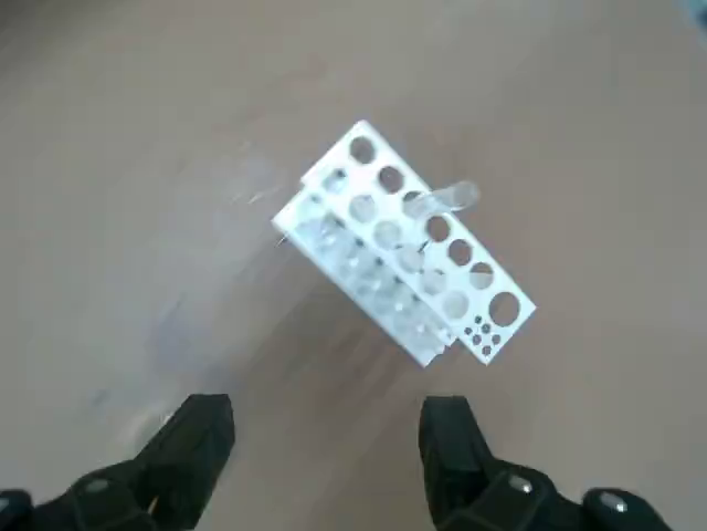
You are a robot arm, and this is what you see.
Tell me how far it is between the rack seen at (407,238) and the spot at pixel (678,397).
44.7 centimeters.
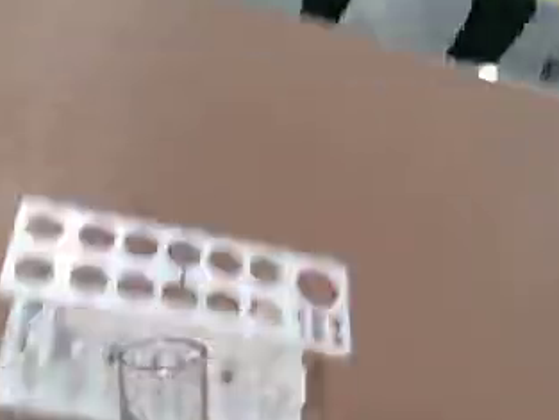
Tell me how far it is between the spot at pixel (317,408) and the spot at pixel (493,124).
46.9 centimeters.
